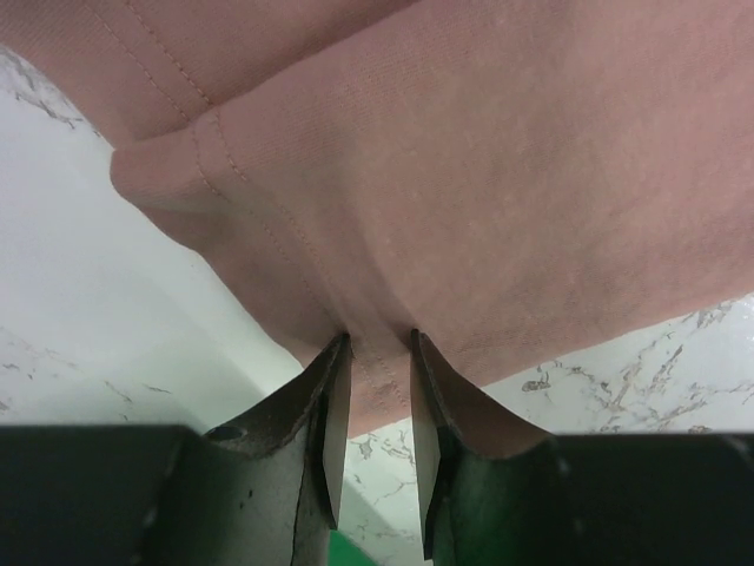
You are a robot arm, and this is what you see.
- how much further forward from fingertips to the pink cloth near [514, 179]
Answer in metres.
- It's 0.014 meters.
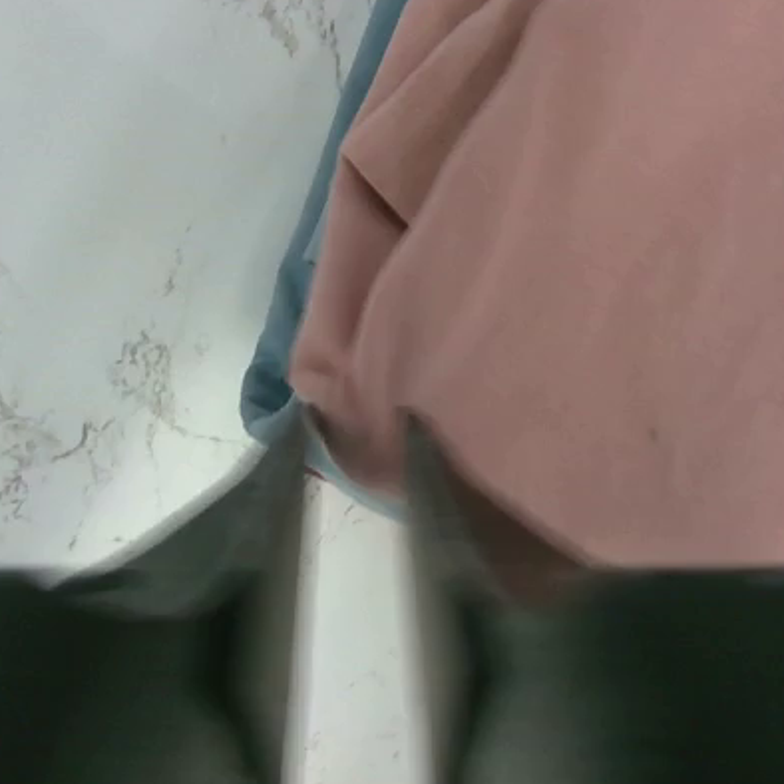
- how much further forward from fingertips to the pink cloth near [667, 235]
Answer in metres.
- It's 0.048 meters.
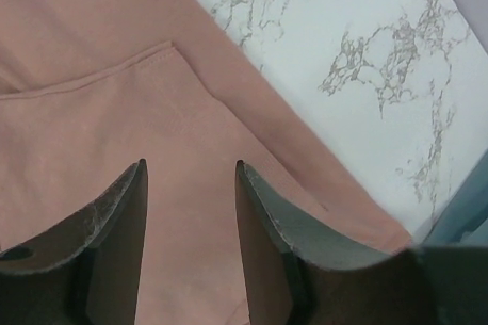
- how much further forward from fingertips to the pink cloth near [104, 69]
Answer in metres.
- It's 0.110 meters.
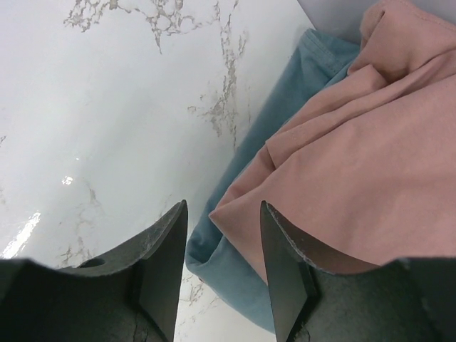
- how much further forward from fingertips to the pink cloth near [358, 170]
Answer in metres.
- It's 0.036 meters.
